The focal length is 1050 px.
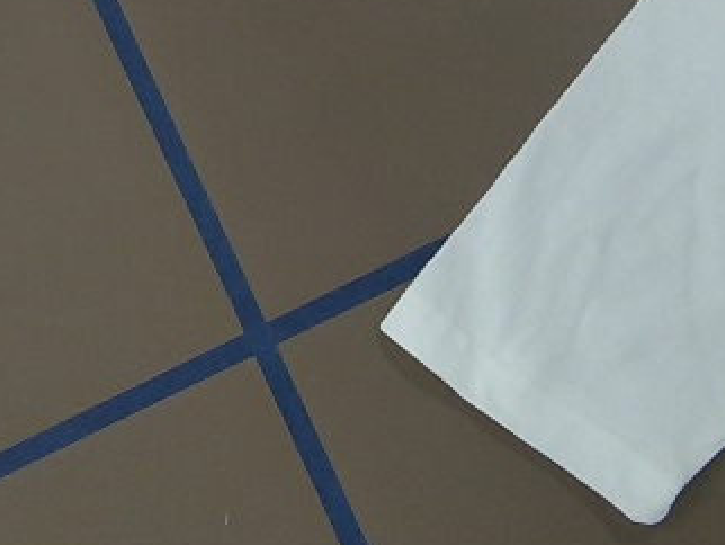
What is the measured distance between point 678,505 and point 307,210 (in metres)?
0.183

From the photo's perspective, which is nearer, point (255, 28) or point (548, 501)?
point (548, 501)

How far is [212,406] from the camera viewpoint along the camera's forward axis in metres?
0.426

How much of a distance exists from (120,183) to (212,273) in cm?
5.6

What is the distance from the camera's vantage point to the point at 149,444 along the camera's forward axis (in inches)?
16.79

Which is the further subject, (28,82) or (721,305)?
(28,82)

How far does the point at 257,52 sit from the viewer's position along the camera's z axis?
43.8cm

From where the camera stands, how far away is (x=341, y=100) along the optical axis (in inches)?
17.03

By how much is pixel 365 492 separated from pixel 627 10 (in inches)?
8.67

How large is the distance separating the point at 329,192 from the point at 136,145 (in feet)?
0.281

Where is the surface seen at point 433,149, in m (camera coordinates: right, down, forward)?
(0.029, -0.050, 0.427)

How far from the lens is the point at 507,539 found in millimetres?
411

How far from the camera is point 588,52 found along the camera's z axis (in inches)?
16.74

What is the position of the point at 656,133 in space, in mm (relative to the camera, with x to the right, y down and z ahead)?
(116, -55, 419)

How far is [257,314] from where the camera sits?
0.428m

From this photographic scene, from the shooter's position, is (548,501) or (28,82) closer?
(548,501)

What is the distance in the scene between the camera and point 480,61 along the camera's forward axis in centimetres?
42.9

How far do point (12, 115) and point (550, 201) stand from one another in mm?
231

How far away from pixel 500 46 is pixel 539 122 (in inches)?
1.40

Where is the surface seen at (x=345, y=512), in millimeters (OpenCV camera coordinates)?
(-7, 94, 417)

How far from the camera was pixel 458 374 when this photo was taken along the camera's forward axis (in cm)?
41.6
